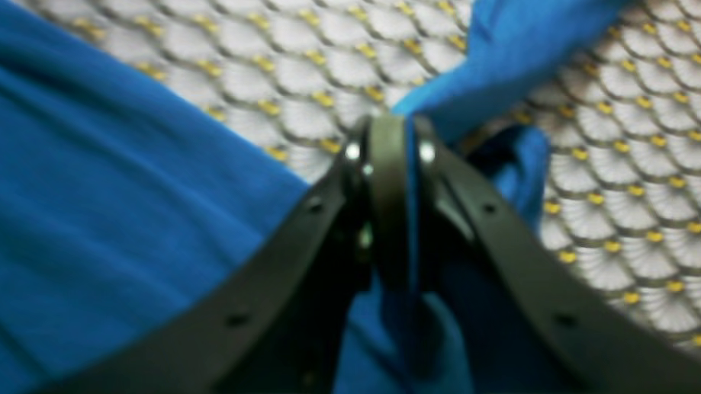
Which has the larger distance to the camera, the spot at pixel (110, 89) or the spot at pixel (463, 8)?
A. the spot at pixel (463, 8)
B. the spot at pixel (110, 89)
A
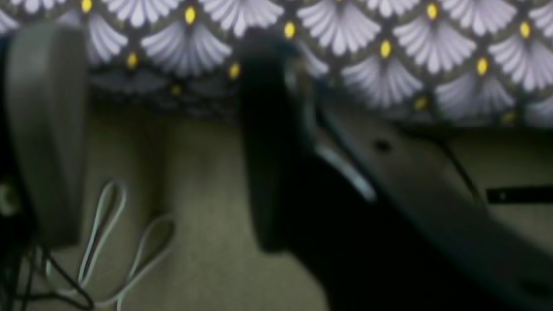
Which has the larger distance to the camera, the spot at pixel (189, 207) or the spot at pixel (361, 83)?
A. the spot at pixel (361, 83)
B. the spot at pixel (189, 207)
B
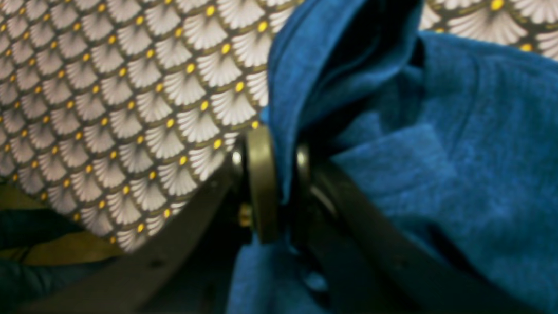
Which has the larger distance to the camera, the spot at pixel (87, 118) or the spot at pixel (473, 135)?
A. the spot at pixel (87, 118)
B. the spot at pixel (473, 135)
A
